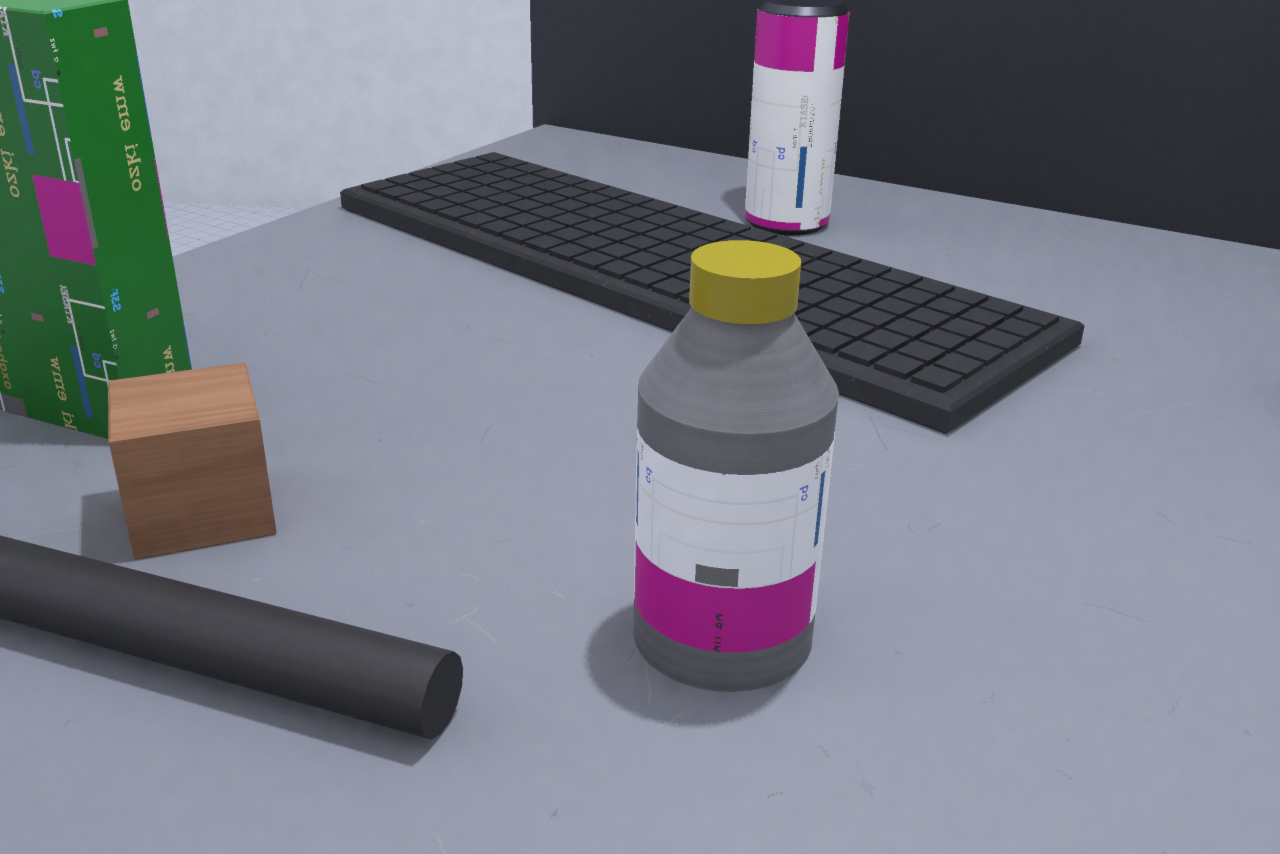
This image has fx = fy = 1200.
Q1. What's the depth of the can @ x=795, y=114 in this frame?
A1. Estimated at 69.8 cm.

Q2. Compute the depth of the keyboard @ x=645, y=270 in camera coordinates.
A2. About 63.0 cm.

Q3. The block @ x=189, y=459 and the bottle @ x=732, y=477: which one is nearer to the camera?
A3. The bottle is closest.

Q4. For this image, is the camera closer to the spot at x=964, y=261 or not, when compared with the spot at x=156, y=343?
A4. no

